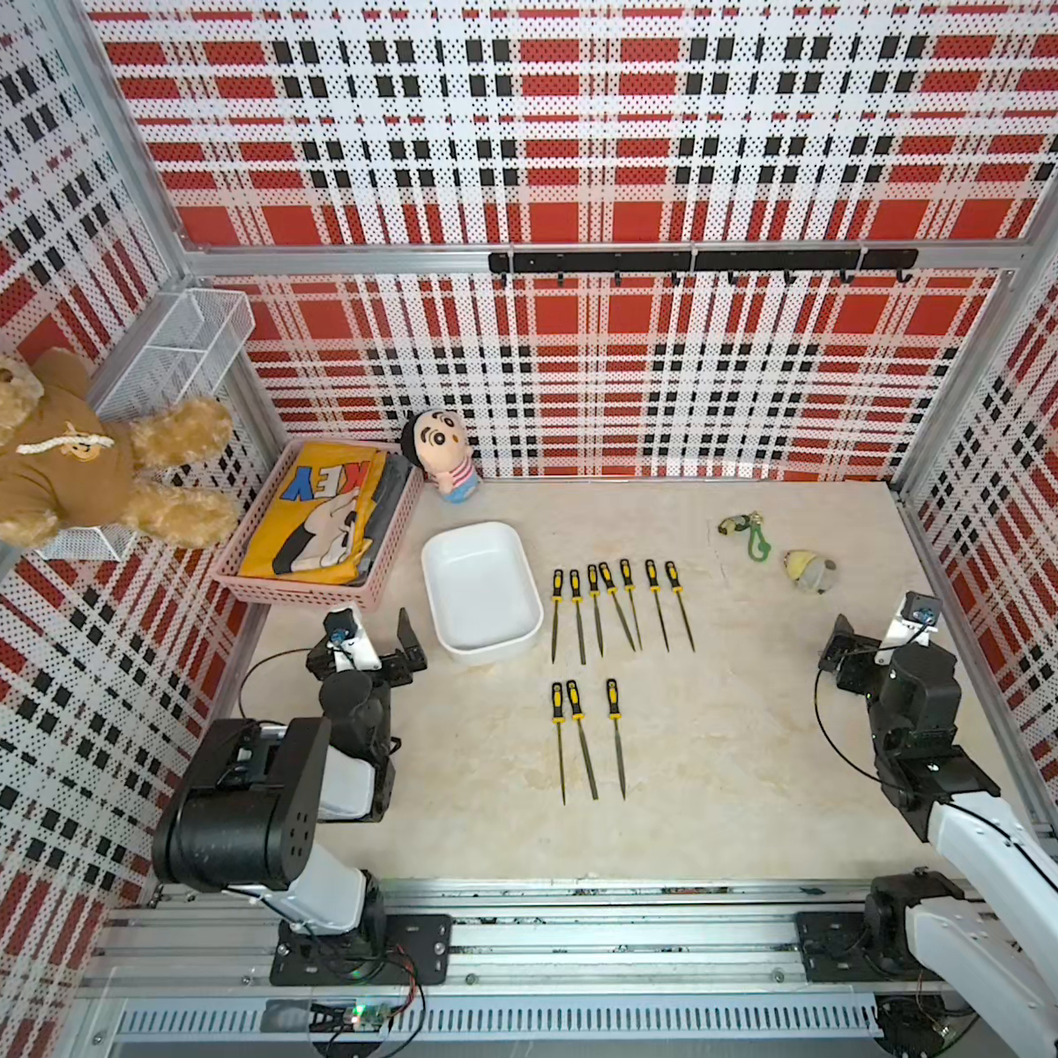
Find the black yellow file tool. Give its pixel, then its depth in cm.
(558, 582), 108.1 cm
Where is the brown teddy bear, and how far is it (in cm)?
(42, 458), 55.9 cm
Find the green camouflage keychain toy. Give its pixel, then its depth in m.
(746, 522), 1.157 m
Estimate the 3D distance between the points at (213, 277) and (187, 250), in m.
0.04
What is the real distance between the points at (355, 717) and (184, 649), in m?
0.42
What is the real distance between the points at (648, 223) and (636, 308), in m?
0.13
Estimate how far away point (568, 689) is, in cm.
95.7
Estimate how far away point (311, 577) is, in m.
1.03
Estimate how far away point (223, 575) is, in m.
1.03
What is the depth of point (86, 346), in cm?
75.6
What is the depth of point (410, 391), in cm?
114.1
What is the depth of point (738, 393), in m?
1.15
